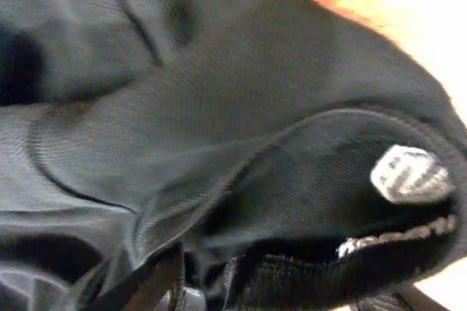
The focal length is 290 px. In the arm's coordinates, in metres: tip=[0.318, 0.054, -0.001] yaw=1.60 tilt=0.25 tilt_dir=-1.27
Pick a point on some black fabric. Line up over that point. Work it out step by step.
Black fabric: pixel (205, 131)
Going straight down, the gripper lands at: (269, 256)
Offset right in the image ≈ -0.014 m
Offset up in the image ≈ 0.048 m
Image right, in the arm's axes = (cos(yaw), sin(yaw)) = (cos(1.60), sin(1.60)) = (-0.029, 1.000)
Image up, in the arm's axes = (-sin(yaw), cos(yaw)) = (-1.000, -0.029)
Move = offset right * image right + offset up * image up = -0.014 * (-0.029, 1.000) + 0.048 * (-1.000, -0.029) = (-0.048, -0.015) m
Goal = tip + move = (0.318, 0.054) + (-0.048, -0.015) = (0.270, 0.039) m
Length of the move = sqrt((-0.048)^2 + (-0.015)^2) = 0.050 m
Lined up before the move (within 0.02 m)? 0.050 >= 0.02, so no
